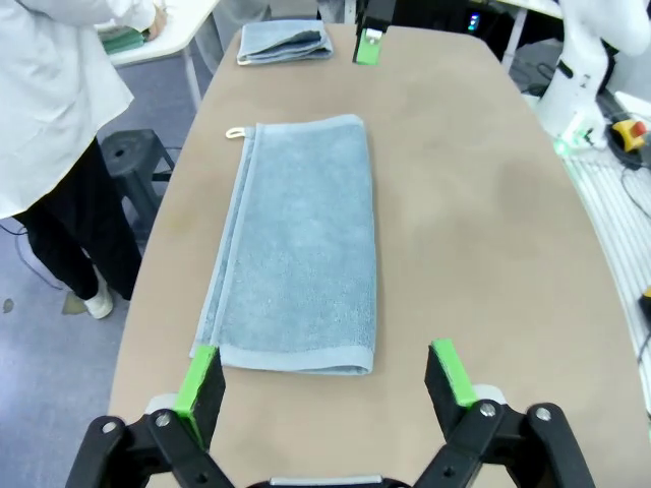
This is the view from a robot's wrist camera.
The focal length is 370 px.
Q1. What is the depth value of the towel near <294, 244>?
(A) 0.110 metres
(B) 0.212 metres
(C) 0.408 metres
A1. C

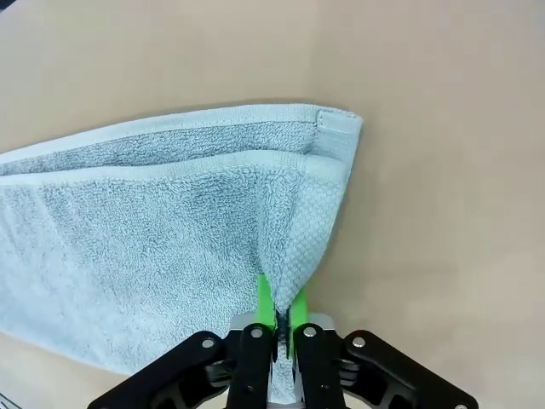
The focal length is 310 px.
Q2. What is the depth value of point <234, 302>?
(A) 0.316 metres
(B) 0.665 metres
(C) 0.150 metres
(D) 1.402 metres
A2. C

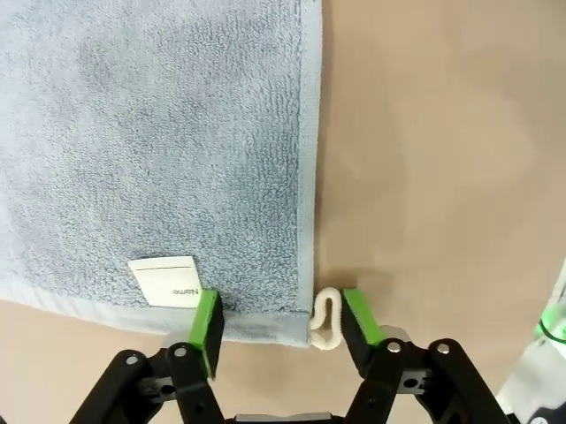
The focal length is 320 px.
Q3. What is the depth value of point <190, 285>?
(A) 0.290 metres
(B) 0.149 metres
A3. B

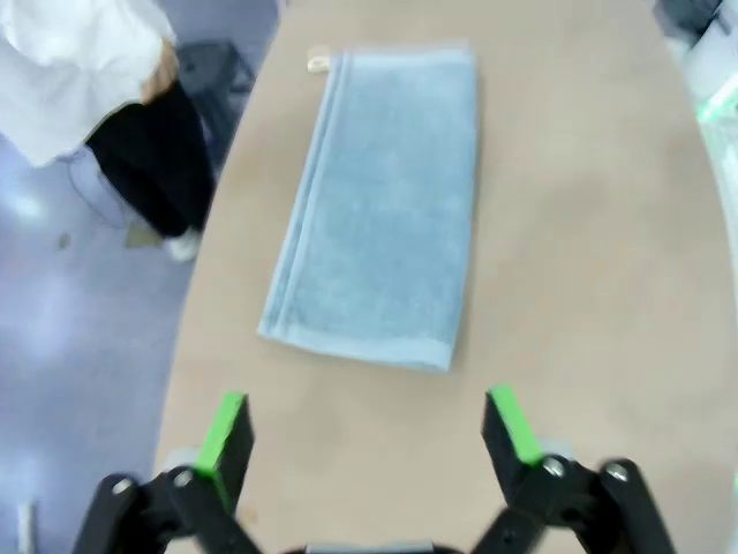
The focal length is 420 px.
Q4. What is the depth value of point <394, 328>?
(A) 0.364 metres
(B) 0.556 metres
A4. A

